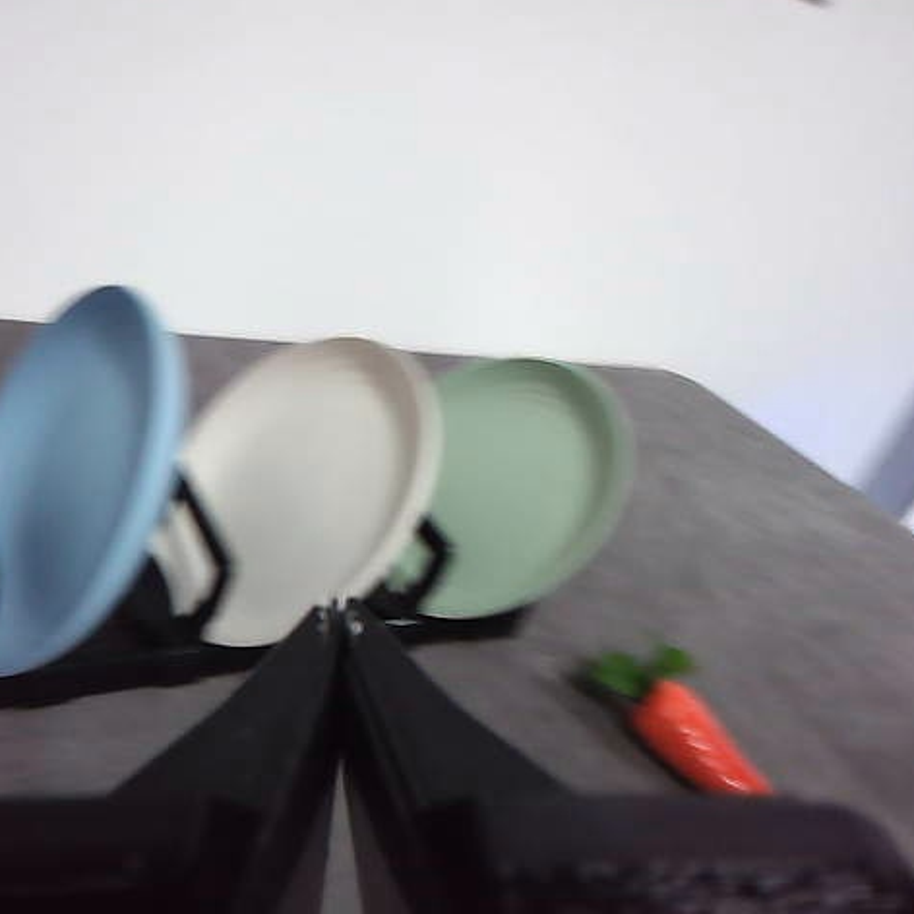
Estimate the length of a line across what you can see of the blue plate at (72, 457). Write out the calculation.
True span ≈ 18.9 cm
Opposite edges: (2, 675), (130, 293)
Span in pixels = √((130 - 2)² + (675 - 293)²) = 403 px
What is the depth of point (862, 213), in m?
1.241
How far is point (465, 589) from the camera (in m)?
0.574
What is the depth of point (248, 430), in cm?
57.0
